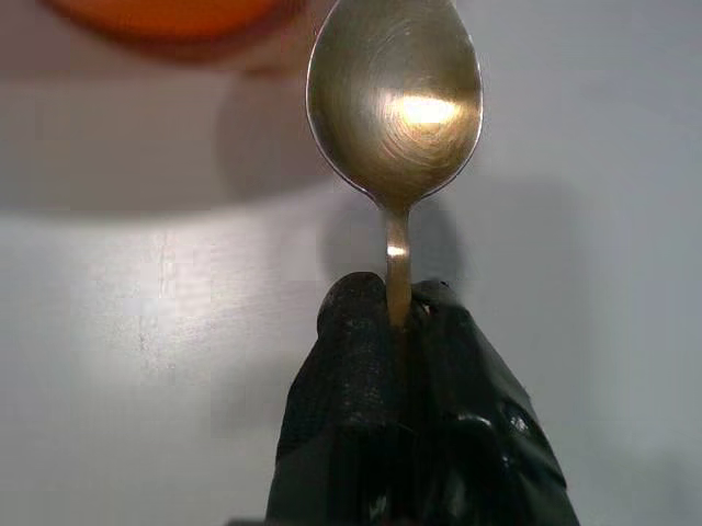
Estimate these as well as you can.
Distance of the shiny metal spoon at (x=395, y=103) from the lens? No need to be exact.
approximately 10cm

Not the pixel distance, the real one: how far is the shiny metal spoon at (x=395, y=103) from the spot at (x=307, y=220)? No need to be exact.
approximately 5cm

the spot at (x=307, y=220) further than 20cm from cam
Reply YES or NO.
NO

